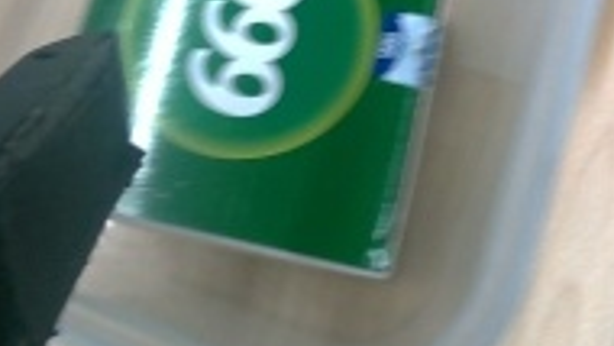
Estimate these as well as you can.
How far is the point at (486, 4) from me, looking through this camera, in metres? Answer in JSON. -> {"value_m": 0.22}
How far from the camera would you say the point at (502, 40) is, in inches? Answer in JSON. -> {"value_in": 9}
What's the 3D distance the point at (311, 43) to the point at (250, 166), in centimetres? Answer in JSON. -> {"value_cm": 3}
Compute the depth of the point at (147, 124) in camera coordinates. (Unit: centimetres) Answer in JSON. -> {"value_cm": 14}
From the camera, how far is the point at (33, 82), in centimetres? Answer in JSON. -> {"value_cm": 9}
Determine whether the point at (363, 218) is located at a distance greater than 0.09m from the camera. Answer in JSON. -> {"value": true}
